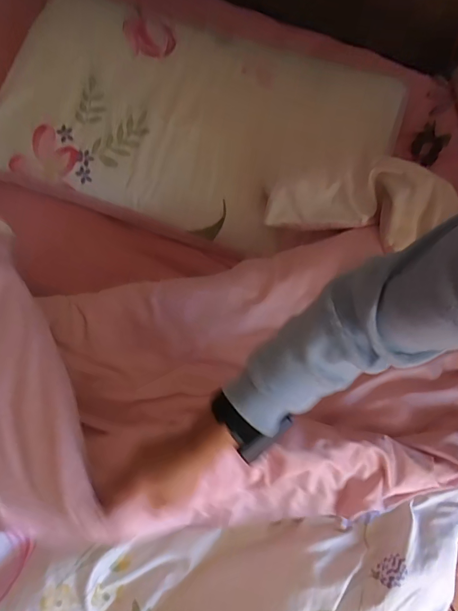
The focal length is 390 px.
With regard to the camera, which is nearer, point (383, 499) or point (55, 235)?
point (383, 499)

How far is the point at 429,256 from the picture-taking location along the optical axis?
29.3cm

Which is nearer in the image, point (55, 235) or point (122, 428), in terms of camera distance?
point (122, 428)

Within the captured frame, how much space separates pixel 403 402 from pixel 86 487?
0.460 meters

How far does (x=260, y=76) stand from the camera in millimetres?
760

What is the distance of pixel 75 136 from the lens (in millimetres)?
737

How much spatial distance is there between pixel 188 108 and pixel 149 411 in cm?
51.8

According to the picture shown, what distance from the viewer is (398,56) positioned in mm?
942

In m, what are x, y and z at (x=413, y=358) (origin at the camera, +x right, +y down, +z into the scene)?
(0.159, 0.048, 0.338)

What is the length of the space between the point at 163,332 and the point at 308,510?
0.345 m

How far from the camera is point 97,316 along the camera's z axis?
0.633 meters

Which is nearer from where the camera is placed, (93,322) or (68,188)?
(93,322)

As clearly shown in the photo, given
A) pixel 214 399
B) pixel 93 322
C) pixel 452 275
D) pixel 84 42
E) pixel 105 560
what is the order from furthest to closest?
1. pixel 84 42
2. pixel 93 322
3. pixel 105 560
4. pixel 214 399
5. pixel 452 275

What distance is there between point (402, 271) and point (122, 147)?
596 mm

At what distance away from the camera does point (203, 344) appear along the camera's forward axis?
2.005 ft

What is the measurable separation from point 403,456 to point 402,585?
0.178 m

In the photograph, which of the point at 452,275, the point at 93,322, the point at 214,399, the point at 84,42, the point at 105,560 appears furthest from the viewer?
the point at 84,42

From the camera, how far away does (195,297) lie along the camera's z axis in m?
0.618

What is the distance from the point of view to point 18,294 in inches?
20.07

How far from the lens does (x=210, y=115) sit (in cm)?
74.7

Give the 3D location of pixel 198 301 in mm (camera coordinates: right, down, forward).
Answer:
(-47, -1, 616)

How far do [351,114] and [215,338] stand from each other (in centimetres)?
53.8

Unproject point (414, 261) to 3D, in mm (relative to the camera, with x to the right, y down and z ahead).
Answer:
(138, -30, 303)
